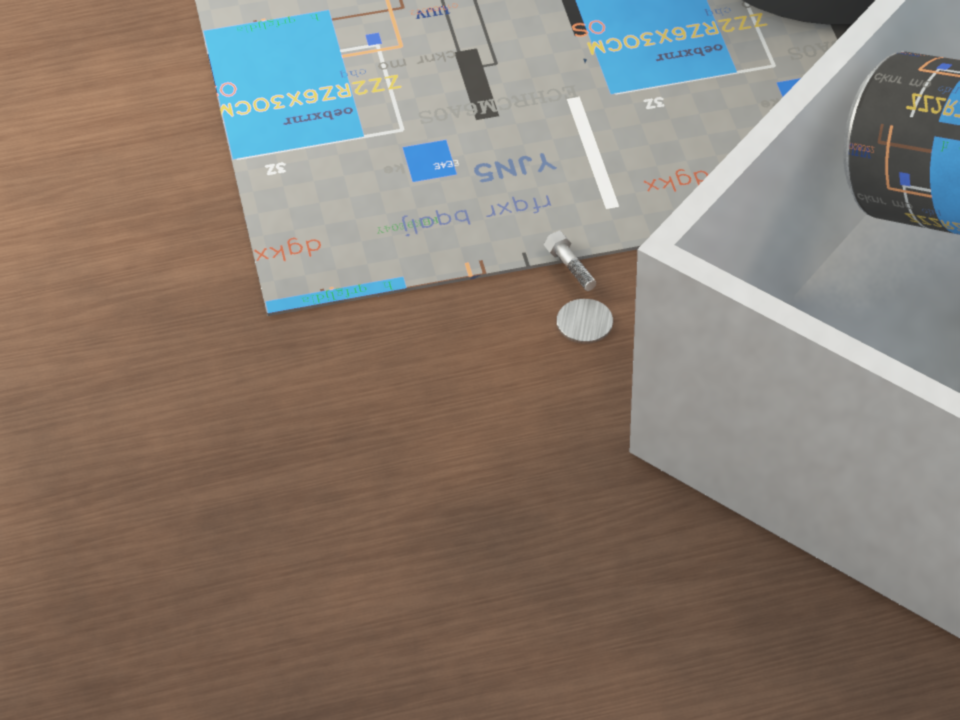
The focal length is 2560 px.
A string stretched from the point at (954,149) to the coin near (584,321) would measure 19.0 centimeters.
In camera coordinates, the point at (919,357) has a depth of 105.2 centimeters.
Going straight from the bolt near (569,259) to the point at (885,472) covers 20.9 centimeters.
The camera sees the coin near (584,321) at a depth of 107.2 centimeters.
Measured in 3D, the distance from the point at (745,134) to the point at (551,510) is 22.6 centimeters.
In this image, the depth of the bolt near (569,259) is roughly 108.5 centimeters.
